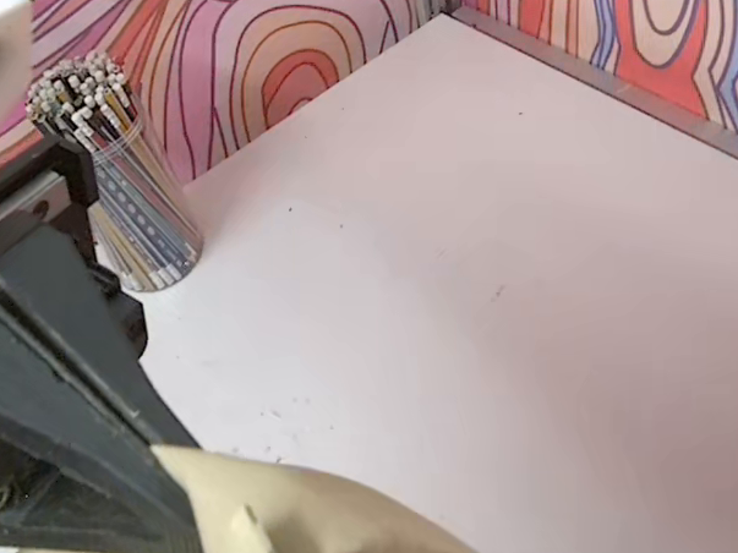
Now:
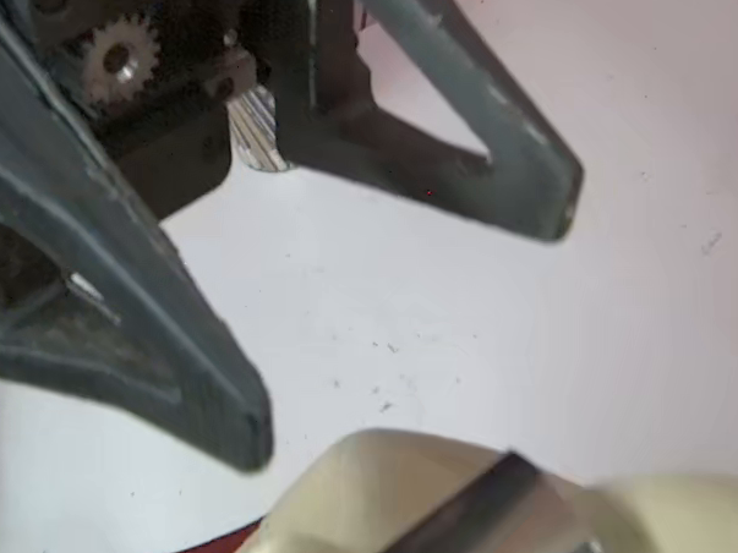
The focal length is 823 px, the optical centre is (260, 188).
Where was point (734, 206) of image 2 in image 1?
[509, 265]
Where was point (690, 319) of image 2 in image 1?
[491, 350]
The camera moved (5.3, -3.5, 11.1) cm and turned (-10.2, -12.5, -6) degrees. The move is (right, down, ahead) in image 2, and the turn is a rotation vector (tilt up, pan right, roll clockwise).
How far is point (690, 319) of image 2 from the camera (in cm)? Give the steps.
Match in image 1: (491, 350)
Lens distortion: small, but non-square pixels can throw off triangulation
Estimated depth ≈ 43.4 cm
